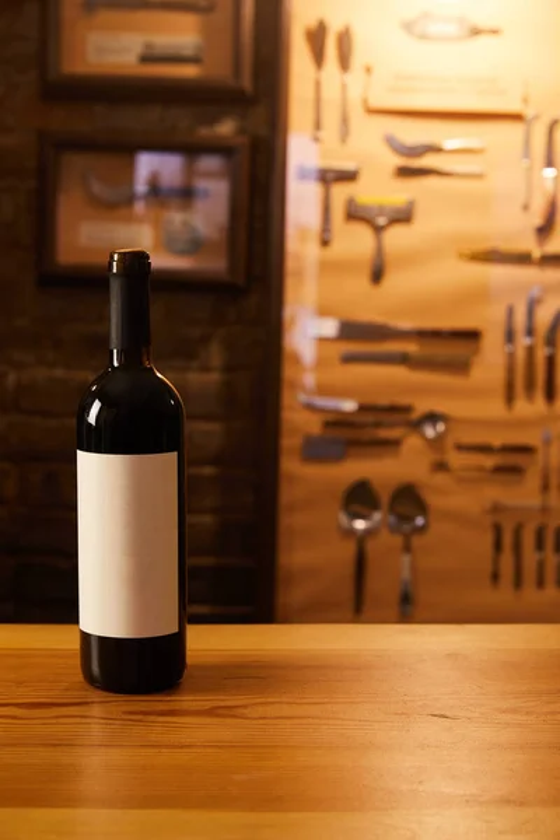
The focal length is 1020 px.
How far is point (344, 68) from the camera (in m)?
2.148
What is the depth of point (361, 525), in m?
2.197
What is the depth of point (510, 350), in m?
2.191
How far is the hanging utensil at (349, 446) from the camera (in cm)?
218.9
